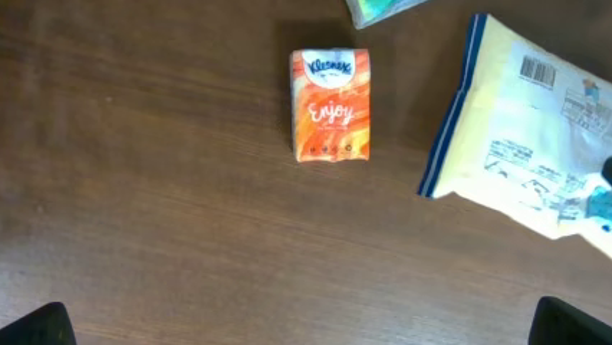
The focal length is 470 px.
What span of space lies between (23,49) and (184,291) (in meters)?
0.200

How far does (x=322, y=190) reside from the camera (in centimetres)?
34.5

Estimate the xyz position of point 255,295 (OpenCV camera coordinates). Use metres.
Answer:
(-0.038, 0.091, 0.347)

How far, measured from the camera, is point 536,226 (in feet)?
1.116

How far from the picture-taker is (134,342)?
1.118ft

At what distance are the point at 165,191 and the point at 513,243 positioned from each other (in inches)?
10.56

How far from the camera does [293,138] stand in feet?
1.030

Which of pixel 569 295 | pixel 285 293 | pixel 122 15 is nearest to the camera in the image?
pixel 122 15

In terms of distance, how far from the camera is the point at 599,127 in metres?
0.334

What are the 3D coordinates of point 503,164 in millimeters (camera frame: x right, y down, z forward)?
(139, -6, 327)

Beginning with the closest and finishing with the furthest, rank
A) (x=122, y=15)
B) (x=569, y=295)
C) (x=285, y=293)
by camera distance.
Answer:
(x=122, y=15)
(x=285, y=293)
(x=569, y=295)

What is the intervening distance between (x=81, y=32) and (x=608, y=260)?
1.437ft

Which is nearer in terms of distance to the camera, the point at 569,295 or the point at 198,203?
the point at 198,203

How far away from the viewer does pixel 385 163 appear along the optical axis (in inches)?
13.71

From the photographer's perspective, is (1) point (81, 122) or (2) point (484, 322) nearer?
(1) point (81, 122)

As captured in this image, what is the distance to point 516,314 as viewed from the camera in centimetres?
37.3

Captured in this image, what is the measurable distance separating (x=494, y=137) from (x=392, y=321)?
0.158 m

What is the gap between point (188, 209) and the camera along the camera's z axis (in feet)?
1.100

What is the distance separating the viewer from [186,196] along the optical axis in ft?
1.096

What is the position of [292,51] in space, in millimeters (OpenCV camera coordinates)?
(-10, -87, 332)

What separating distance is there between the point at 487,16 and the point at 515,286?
0.209 m

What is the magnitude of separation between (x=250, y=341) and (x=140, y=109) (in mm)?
187
